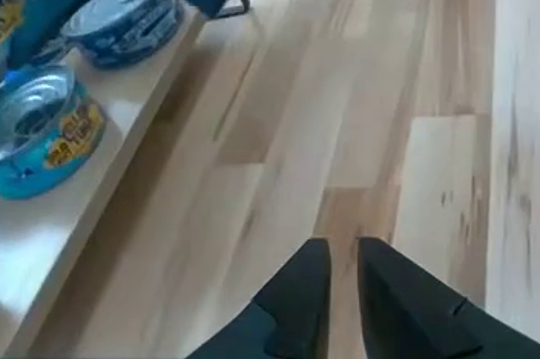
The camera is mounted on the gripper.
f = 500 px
Compared with the fingertips, the blue tin seen at (31, 138) sits off to the side by 161 millimeters left.
The forward distance from the fingertips along the gripper's axis to the blue tin seen at (31, 138) is 168 millimeters.
